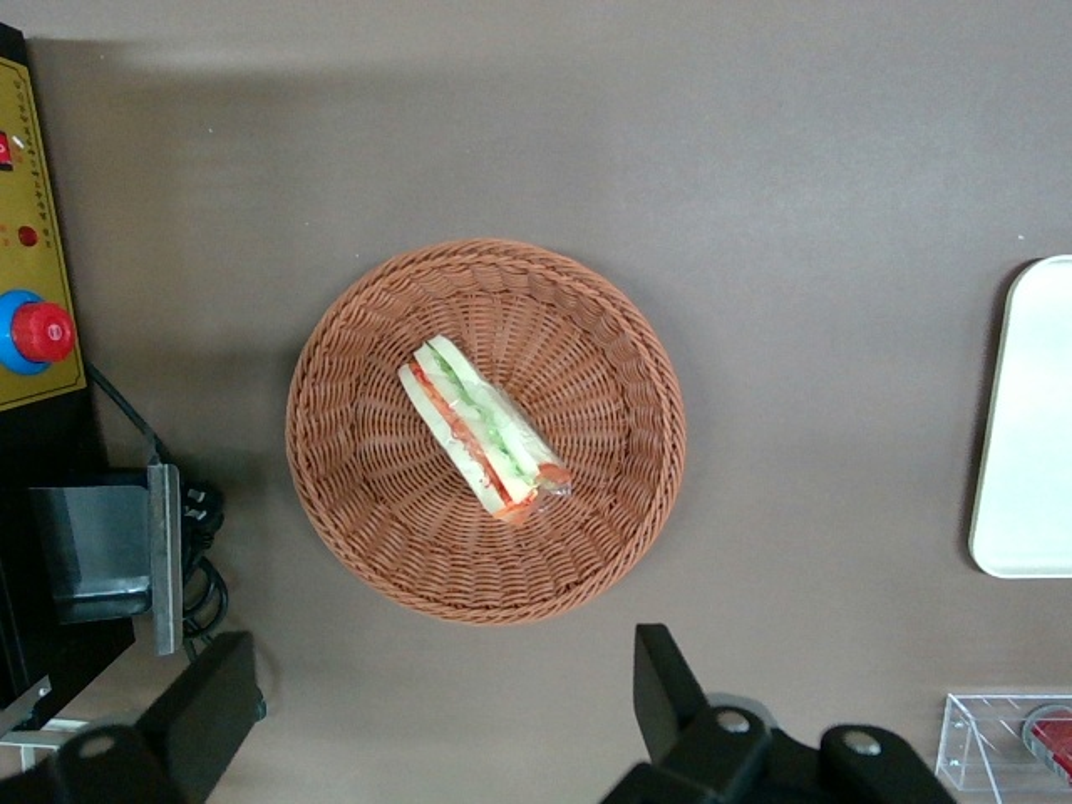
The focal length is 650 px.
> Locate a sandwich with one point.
<483, 431>
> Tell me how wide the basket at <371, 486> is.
291 mm
